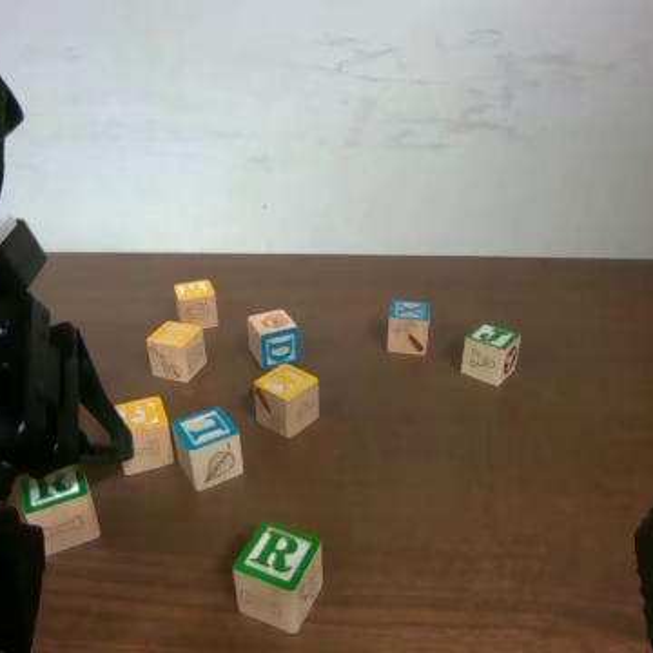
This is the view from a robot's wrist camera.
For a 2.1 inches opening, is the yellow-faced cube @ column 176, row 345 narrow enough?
yes

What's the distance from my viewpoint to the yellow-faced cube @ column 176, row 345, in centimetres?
Around 41.4 centimetres.

